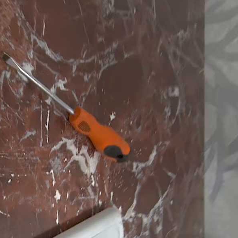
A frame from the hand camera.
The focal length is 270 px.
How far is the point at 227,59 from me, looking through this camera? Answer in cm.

81.0 centimeters

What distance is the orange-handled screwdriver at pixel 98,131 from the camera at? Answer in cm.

31.7 centimeters

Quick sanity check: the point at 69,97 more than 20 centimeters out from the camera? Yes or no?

yes

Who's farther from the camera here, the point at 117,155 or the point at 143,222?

the point at 143,222

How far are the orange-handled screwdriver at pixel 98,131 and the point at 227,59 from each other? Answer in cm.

58.1 centimeters

